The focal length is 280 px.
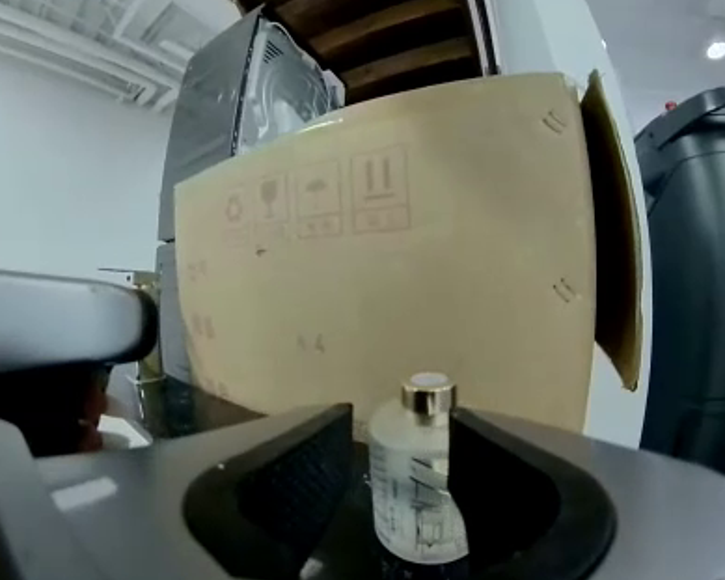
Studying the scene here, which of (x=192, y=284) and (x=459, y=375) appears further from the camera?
(x=192, y=284)

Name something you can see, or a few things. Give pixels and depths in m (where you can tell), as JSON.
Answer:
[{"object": "large cardboard box", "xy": [397, 288], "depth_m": 0.221}, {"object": "small clear glass bottle", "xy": [416, 483]}]

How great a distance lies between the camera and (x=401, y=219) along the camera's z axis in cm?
21.1

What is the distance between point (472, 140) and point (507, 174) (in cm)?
3.6

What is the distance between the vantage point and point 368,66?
1439 millimetres

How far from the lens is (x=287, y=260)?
268 millimetres

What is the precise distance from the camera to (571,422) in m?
0.178

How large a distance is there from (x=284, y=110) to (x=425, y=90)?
0.850 metres

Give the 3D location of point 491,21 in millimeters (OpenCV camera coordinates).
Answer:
(741, -1662, 1188)

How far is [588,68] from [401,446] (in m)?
0.531

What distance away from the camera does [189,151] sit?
847mm

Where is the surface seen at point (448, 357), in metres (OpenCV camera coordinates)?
(0.066, 0.054, 0.212)

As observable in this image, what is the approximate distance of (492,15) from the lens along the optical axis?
1.159 metres

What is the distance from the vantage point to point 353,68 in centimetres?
149.0

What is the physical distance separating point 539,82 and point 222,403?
0.478m

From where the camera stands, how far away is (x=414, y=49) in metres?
1.284

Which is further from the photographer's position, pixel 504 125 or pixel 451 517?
pixel 504 125

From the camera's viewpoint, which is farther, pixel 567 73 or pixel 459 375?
pixel 567 73
